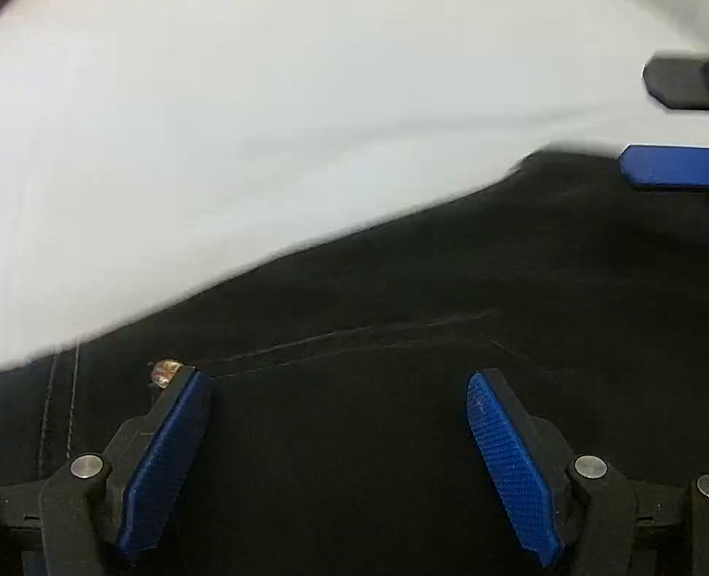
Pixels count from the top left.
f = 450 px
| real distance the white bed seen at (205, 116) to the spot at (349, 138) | 91 mm. |
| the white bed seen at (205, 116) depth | 251 mm. |
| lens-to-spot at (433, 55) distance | 312 mm. |
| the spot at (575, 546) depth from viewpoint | 59 mm. |
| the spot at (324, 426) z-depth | 125 mm. |
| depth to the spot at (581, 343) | 146 mm. |
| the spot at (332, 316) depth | 148 mm. |
